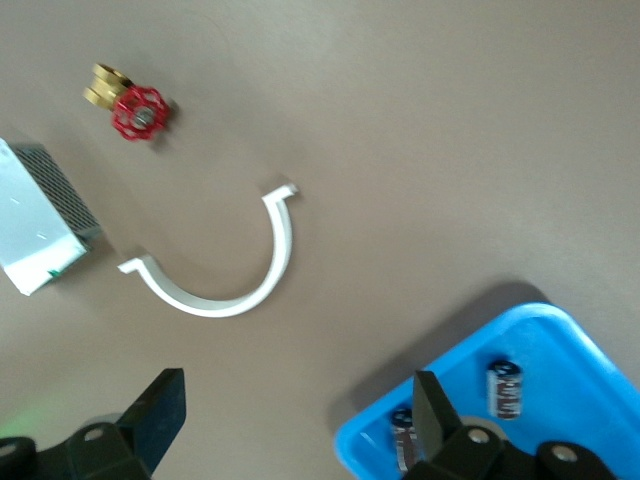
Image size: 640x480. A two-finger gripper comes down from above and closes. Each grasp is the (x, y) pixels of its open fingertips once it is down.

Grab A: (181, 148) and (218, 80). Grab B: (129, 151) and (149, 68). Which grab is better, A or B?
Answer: B

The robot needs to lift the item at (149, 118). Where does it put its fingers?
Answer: [[131, 147], [164, 80]]

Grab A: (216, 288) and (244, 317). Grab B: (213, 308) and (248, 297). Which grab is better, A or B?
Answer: A

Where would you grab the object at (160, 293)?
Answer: [[239, 286], [253, 313]]

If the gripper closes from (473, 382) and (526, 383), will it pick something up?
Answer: Yes

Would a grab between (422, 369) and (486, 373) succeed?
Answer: No

